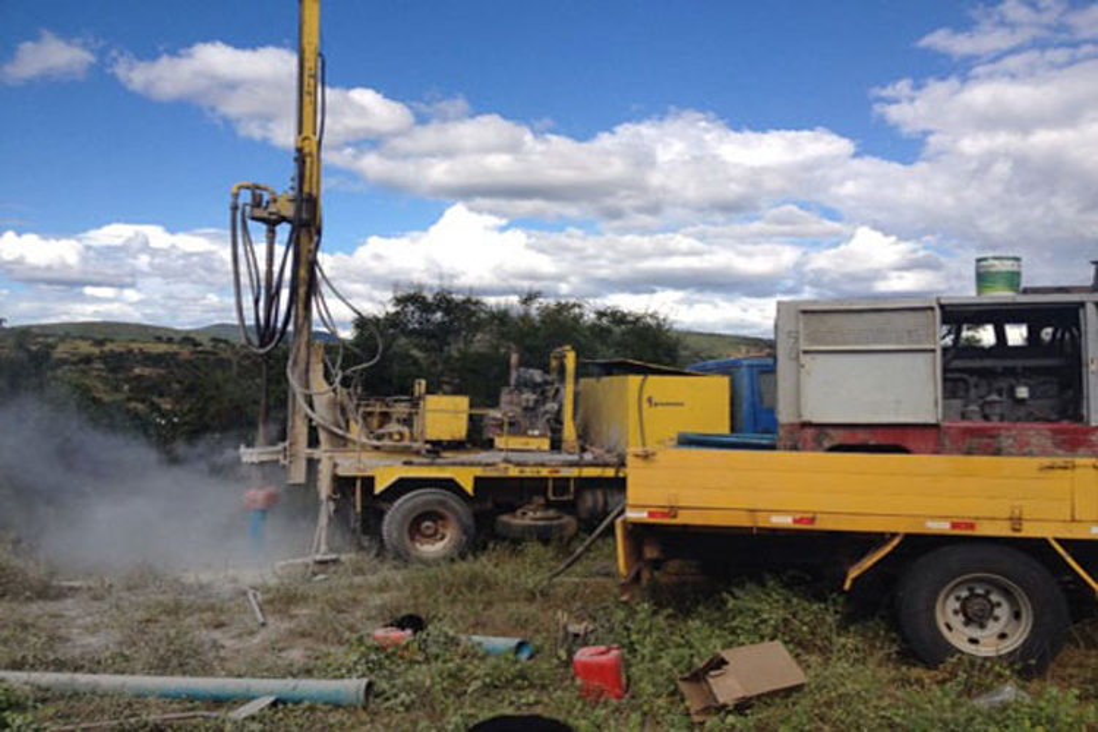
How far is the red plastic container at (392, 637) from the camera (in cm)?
648.8
